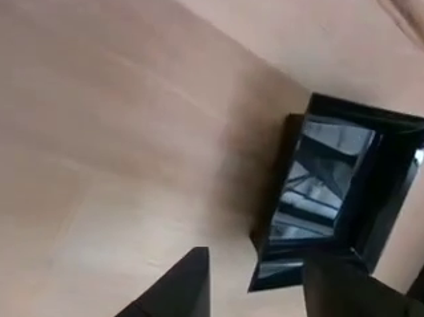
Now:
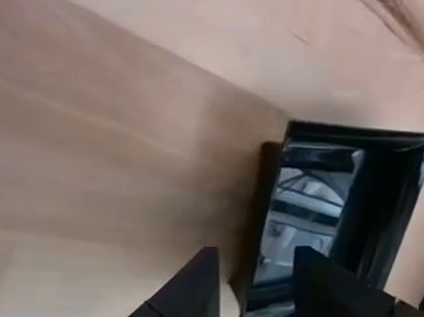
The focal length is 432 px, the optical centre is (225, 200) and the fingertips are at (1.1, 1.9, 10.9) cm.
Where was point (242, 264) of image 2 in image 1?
[261, 221]
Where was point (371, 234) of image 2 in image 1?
[371, 210]
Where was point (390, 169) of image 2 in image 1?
[392, 149]
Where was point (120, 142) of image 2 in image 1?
[170, 99]
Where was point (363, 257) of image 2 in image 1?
[362, 232]
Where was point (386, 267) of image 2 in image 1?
[381, 242]
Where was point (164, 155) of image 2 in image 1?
[206, 116]
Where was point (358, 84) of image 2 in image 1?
[371, 73]
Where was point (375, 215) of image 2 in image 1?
[375, 193]
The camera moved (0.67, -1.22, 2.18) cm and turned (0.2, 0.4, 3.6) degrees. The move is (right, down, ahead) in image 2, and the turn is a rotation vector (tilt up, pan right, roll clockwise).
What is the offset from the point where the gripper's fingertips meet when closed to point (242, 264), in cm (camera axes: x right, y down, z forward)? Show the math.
Match in image 1: (261, 221)
Lens distortion: small
With the camera's turn undone = (261, 221) rotated by (-0.2, -0.4, -3.6) degrees = (259, 220)
Shift in y = 220 - 264 = -44 px
Pixels from centre = 220 - 200 = 20 px
Depth = (focal length × move down - pixels from centre × move ahead) / shift = (432 × (-1.22) - 20 × 2.18) / (-44) = (-527.04 - 43.6) / (-44) = -570.64 / (-44) = 13.0 cm
Right of the camera = (x - centre x) × depth / focal length = (242 - 225) × 13.0 / 432 = 0.5 cm
Down from the camera = (y - centre y) × depth / focal length = (264 - 200) × 13.0 / 432 = 1.9 cm
From the fingertips = (right, down, depth) - fingertips = (0.5, 1.9, 13.0) - (1.1, 1.9, 10.9) = (-0.6, 0.0, 2.1) cm
Between the fingers? no
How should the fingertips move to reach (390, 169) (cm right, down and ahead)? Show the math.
Match in image 1: (392, 149)
Lens distortion: small
With the camera's turn undone = (392, 149) rotated by (-0.2, -0.4, -3.6) degrees = (385, 140)
Shift in y = 140 - 169 = -29 px
Pixels from centre = 140 - 200 = -60 px
Depth = (focal length × move down - pixels from centre × move ahead) / shift = (432 × (-1.22) - (-60) × 2.18) / (-29) = (-527.04 - (-130.8)) / (-29) = -396.24 / (-29) = 13.7 cm
Right of the camera = (x - centre x) × depth / focal length = (390 - 225) × 13.7 / 432 = 5.2 cm
Down from the camera = (y - centre y) × depth / focal length = (169 - 200) × 13.7 / 432 = -1.0 cm
From the fingertips = (right, down, depth) - fingertips = (5.2, -1.0, 13.7) - (1.1, 1.9, 10.9) = (4.1, -2.9, 2.8) cm
Between the fingers? no
